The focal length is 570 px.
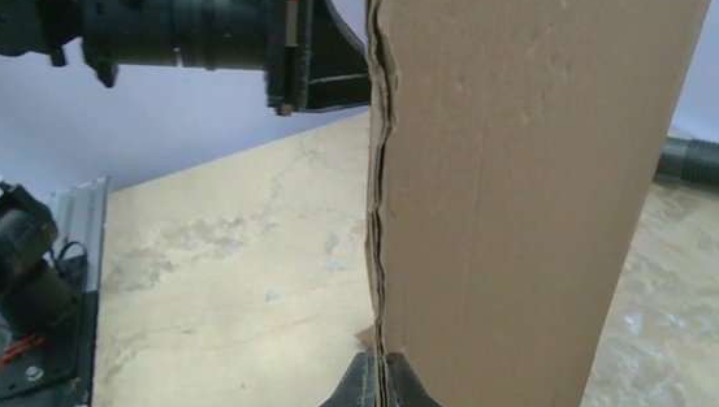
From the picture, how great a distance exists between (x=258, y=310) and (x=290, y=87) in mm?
265

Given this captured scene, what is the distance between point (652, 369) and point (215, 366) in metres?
0.374

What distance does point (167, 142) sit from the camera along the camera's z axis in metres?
0.841

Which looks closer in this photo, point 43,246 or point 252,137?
point 43,246

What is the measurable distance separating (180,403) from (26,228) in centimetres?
21.7

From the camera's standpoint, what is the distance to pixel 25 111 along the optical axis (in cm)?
77.2

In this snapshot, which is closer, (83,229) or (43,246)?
(43,246)

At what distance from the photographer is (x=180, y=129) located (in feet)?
2.736

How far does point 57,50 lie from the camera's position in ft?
1.171

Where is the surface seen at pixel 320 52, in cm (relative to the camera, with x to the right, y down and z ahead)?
(-2.5, -9.9, 38.3)

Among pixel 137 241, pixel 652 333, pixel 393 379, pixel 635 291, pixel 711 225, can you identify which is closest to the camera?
pixel 393 379

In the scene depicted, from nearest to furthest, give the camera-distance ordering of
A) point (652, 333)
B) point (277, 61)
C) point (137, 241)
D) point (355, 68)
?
point (277, 61) < point (355, 68) < point (652, 333) < point (137, 241)

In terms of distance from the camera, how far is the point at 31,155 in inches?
31.70

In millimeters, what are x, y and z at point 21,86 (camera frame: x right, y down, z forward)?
(-433, -149, 753)

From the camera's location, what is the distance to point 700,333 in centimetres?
43.9

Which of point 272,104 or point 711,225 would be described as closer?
point 272,104

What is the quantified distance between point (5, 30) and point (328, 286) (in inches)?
13.44

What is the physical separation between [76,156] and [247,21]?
577 mm

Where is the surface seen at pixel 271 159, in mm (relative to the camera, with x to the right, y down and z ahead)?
(-125, -62, 820)

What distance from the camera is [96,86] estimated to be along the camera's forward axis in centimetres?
77.9

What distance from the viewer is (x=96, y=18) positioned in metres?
0.342

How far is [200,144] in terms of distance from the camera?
854mm

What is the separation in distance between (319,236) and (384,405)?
55.2 cm
